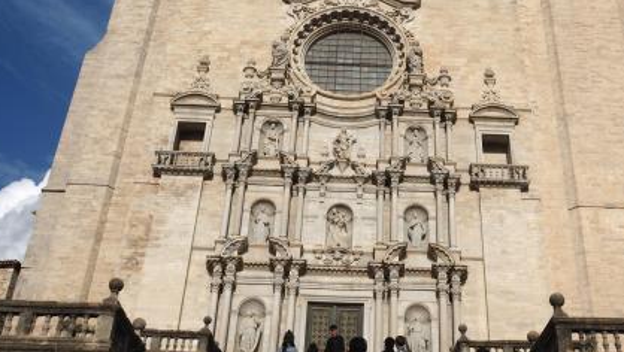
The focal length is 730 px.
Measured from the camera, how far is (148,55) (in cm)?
2470

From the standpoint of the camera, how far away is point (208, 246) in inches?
797

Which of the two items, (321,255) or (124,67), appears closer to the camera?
(321,255)

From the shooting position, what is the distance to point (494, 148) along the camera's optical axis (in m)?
22.8

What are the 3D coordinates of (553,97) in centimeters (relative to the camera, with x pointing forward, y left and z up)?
(2338, -785, 256)

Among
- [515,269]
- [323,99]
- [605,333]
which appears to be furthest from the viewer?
[323,99]

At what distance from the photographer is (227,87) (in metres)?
23.7

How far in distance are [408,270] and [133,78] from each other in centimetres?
1091

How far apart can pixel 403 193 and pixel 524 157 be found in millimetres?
4027

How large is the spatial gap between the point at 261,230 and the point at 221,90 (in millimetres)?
5336

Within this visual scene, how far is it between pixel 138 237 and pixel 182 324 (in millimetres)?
3105

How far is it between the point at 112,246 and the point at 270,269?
4643 millimetres

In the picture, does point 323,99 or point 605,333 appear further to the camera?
point 323,99

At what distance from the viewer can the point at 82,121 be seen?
2308cm

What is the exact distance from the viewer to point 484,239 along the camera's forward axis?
2014 centimetres

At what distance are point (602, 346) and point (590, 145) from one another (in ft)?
34.3

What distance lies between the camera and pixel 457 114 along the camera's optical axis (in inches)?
896

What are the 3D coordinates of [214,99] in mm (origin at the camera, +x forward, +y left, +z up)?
(23015, 3014, 2374)

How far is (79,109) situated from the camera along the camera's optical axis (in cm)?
2342

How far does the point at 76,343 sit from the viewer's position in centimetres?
1232

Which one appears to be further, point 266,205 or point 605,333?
point 266,205

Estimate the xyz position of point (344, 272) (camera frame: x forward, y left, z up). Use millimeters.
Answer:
(19694, -872, -2616)

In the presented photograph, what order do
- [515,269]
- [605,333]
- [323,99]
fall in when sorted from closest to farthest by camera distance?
1. [605,333]
2. [515,269]
3. [323,99]
